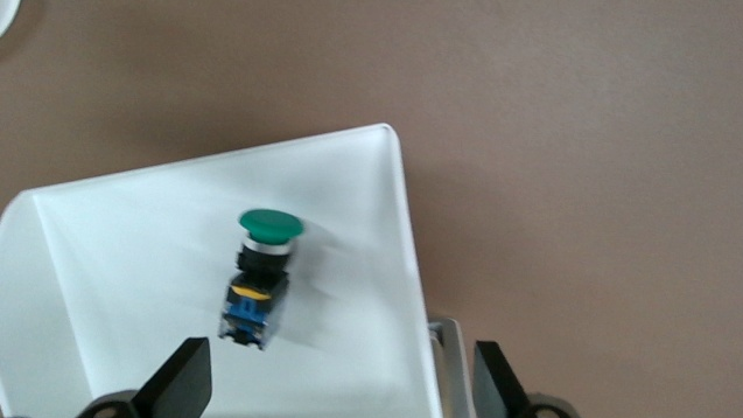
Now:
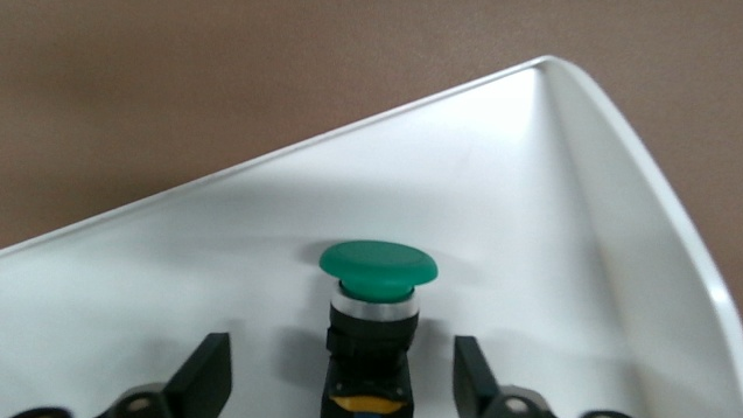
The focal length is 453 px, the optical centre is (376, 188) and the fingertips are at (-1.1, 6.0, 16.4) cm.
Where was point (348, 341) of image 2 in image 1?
[243, 262]
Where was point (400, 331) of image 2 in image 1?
[276, 260]
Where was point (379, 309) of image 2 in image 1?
[266, 247]
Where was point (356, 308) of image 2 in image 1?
[253, 245]
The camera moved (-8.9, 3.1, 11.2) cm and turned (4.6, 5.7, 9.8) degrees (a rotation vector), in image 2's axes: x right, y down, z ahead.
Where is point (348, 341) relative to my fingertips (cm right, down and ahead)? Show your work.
Same point in image 1: (243, 262)
Lens distortion: small
Corrected for the turn = (243, 262) rotated by (-4.6, -5.7, -9.8) degrees = (208, 330)
Parallax in x = 208 − 348 = -140 px
Pixels from centre = 208 − 376 = -168 px
Depth = (focal length × move right − pixels from centre × move ahead) ÷ parallax = (453 × (-8.9) − (-168) × 11.2) ÷ (-140) = (-4031.7 − (-1881.6)) ÷ (-140) = -2150.1 ÷ (-140) = 15.4 cm
Right of the camera = (x − centre x) × depth ÷ focal length = (348 − 376) × 15.4 ÷ 453 = -1.0 cm
Down from the camera = (y − centre y) × depth ÷ focal length = (341 − 188) × 15.4 ÷ 453 = 5.2 cm
From the fingertips = (right, down, depth) − fingertips = (-1.0, 5.2, 15.4) − (-1.1, 6.0, 16.4) = (0.1, -0.8, -1.0) cm
Would closing now pinch that exact spot? yes
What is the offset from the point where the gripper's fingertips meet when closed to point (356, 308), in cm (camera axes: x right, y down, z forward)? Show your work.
Same point in image 1: (253, 245)
Lens distortion: small
Corrected for the turn = (253, 245) rotated by (-4.6, -5.7, -9.8) degrees = (216, 310)
Parallax in x = 216 − 356 = -140 px
Pixels from centre = 216 − 376 = -160 px
Depth = (focal length × move right − pixels from centre × move ahead) ÷ parallax = (453 × (-8.9) − (-160) × 11.2) ÷ (-140) = (-4031.7 − (-1792)) ÷ (-140) = -2239.7 ÷ (-140) = 16.0 cm
Right of the camera = (x − centre x) × depth ÷ focal length = (356 − 376) × 16.0 ÷ 453 = -0.7 cm
Down from the camera = (y − centre y) × depth ÷ focal length = (308 − 188) × 16.0 ÷ 453 = 4.2 cm
From the fingertips = (right, down, depth) − fingertips = (-0.7, 4.2, 16.0) − (-1.1, 6.0, 16.4) = (0.4, -1.8, -0.4) cm
Would closing now pinch that exact spot? maybe
